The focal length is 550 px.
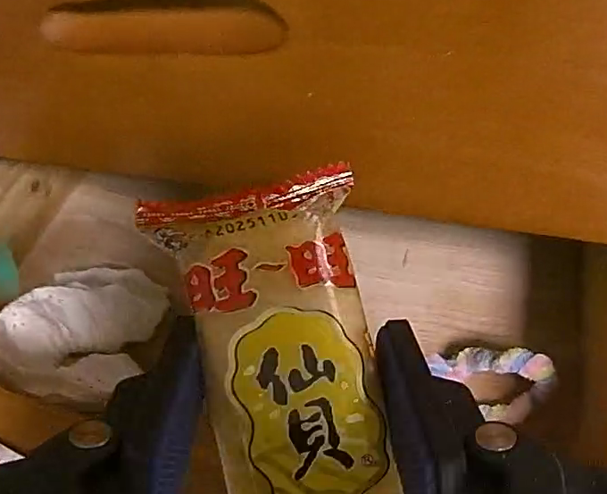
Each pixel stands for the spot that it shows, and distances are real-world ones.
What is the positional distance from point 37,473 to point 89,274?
245 mm

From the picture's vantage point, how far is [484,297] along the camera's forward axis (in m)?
0.283

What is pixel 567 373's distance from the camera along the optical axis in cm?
24.0

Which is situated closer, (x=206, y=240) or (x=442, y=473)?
(x=442, y=473)

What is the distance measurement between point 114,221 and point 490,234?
0.782 ft

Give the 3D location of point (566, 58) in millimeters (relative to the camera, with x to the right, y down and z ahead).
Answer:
(70, -48, 126)

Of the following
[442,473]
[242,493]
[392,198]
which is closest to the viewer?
[442,473]

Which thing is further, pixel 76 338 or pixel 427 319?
pixel 427 319

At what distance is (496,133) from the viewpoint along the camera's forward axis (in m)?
0.154

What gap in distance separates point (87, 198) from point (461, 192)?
11.17 inches

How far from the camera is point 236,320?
0.108 meters

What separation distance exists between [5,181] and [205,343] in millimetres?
271

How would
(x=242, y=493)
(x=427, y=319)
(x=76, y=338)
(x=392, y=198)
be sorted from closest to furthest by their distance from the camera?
(x=242, y=493) → (x=392, y=198) → (x=76, y=338) → (x=427, y=319)

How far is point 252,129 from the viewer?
18.5cm

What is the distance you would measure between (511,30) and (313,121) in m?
0.071

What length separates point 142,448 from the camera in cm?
7.9

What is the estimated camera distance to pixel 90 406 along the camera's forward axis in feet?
0.738

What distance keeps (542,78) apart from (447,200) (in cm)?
5.8

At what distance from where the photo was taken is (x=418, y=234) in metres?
0.315

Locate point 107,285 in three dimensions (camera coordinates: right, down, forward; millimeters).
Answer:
(-101, 21, 273)

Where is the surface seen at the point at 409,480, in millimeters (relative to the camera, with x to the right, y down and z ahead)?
(18, 40, 88)

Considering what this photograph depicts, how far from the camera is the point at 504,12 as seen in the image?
4.84 inches

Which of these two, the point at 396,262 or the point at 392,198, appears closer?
the point at 392,198
